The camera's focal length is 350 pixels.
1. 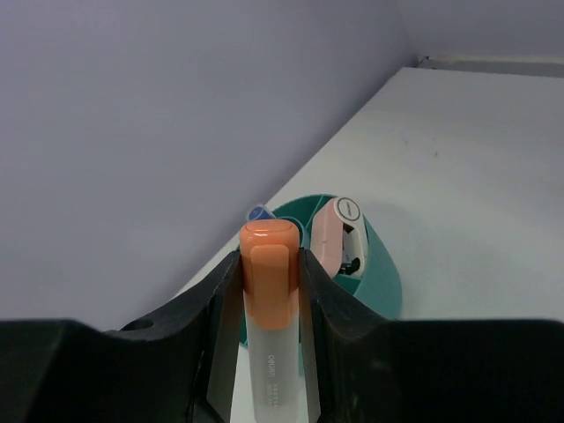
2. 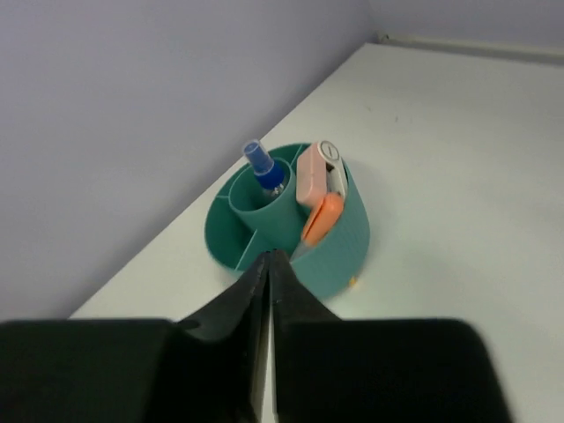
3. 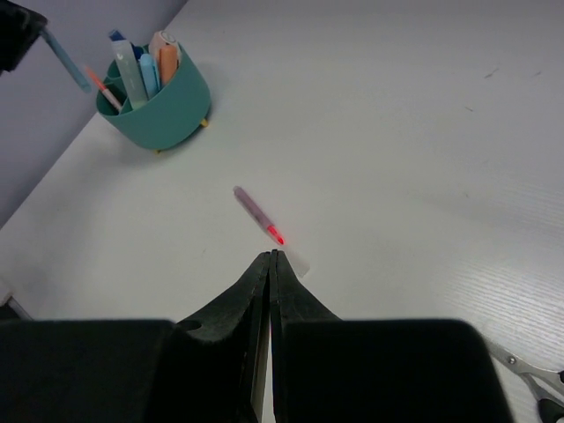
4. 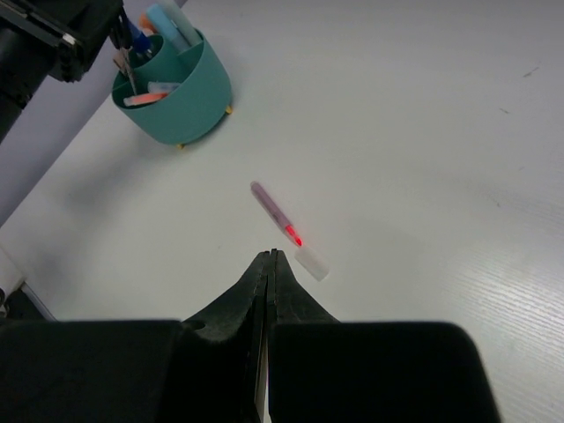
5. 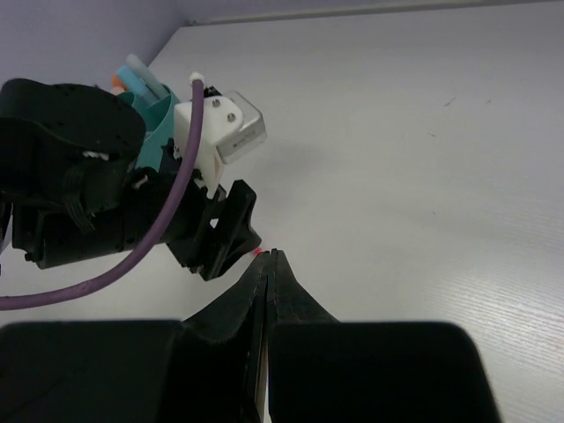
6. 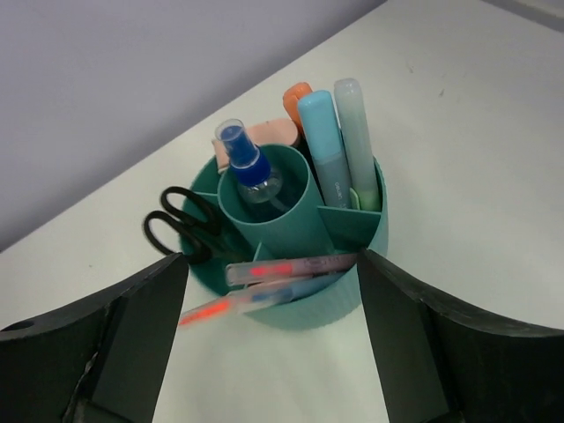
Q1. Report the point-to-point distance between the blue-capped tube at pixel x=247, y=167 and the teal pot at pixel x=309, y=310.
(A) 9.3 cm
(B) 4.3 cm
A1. A

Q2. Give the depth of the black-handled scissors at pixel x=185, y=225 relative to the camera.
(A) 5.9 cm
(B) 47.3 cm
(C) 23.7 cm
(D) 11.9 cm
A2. C

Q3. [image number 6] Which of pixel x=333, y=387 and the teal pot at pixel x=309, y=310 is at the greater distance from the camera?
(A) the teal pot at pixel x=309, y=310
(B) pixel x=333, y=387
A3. B

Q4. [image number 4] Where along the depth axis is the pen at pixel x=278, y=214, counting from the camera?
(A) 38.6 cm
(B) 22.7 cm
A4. A

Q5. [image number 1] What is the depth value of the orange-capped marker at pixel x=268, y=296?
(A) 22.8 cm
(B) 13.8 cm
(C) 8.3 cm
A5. B

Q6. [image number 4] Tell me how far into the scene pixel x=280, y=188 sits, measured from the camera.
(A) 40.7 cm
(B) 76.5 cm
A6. A

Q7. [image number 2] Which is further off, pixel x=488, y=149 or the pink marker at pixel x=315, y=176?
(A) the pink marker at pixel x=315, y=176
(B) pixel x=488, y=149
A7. B

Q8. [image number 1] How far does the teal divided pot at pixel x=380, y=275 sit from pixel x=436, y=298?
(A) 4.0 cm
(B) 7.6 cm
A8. B

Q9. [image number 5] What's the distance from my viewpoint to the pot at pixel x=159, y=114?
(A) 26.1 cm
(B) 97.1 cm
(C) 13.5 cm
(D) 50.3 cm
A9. D

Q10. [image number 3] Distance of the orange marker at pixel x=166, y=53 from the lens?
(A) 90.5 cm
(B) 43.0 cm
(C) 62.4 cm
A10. B

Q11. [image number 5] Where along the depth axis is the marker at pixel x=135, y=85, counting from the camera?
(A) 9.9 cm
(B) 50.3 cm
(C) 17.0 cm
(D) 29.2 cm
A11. B

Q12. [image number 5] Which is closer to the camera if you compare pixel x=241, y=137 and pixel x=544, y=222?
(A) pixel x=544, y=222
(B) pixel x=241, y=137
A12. B

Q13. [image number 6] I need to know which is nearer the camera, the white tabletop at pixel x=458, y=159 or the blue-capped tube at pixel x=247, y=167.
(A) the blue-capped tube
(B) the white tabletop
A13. A

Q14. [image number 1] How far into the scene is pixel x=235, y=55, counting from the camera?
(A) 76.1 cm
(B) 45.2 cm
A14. B

